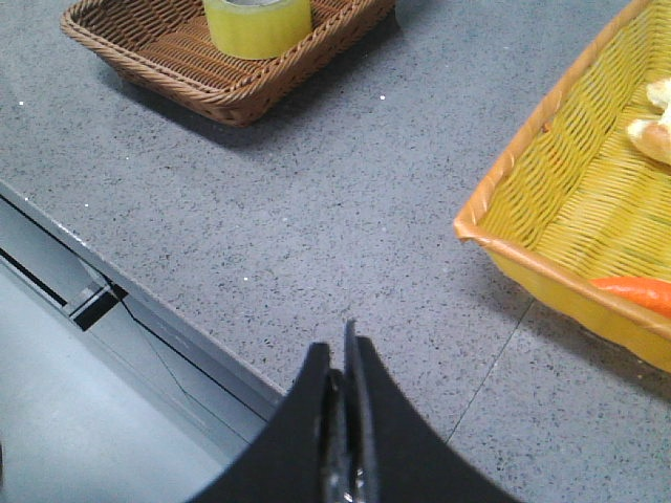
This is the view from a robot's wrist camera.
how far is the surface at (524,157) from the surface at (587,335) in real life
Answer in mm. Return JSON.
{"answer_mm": 124}
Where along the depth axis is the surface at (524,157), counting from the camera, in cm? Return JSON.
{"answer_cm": 35.3}
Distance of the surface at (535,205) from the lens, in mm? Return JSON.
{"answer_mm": 363}
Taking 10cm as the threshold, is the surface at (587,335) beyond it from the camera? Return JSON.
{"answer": true}
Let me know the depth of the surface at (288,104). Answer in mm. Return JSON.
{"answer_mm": 506}
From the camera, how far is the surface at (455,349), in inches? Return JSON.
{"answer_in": 13.3}
